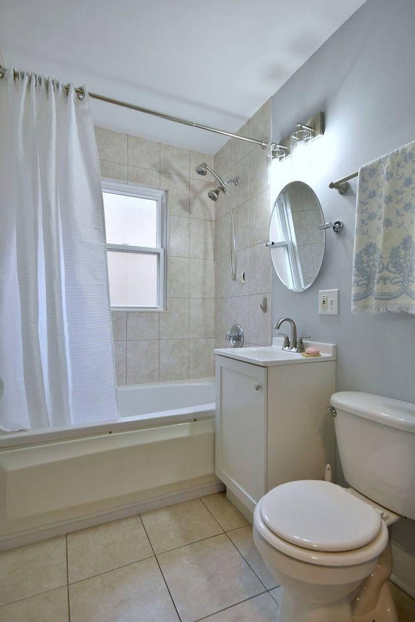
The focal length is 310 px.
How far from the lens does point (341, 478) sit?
1.49 m

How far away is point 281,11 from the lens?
1.50 meters

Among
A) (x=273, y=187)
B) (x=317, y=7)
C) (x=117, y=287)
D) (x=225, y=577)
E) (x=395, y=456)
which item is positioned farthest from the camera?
(x=117, y=287)

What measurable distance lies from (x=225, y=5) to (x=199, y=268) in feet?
5.60

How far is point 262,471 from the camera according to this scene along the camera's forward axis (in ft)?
4.39

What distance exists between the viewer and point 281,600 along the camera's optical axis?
98 cm

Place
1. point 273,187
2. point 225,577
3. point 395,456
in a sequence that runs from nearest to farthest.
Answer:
point 395,456, point 225,577, point 273,187

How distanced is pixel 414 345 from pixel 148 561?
137cm

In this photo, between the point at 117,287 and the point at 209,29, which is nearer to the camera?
the point at 209,29

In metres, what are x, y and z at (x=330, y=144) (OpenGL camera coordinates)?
(0.62, 0.84, -1.59)

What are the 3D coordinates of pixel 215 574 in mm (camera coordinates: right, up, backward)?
(32, -1035, -1232)

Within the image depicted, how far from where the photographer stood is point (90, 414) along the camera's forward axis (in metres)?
1.54

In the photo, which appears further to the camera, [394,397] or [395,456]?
[394,397]

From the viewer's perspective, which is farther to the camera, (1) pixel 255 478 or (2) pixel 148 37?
(2) pixel 148 37

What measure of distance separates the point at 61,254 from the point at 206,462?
1326mm

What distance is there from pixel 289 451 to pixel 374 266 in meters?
0.85

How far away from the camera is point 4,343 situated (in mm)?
1408

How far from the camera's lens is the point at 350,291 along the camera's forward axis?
146cm

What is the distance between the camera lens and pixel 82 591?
116 centimetres

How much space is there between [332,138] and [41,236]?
4.91ft

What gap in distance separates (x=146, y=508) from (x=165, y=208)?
7.20 ft

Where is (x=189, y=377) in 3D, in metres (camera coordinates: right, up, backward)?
(-0.16, -0.58, -2.75)

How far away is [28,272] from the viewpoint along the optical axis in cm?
141
